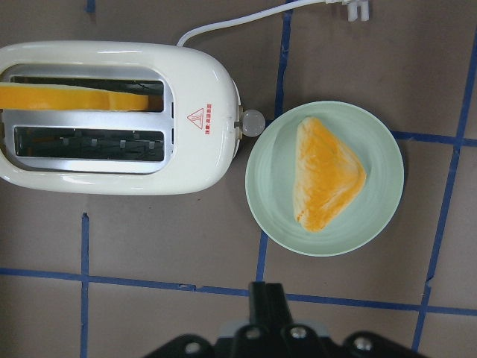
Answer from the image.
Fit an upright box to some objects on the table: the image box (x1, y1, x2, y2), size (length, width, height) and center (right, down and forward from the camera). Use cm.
light green plate: [245, 101, 404, 256], [19.6, 19.4, 2.0], [10.9, 0.2, 44.5] cm

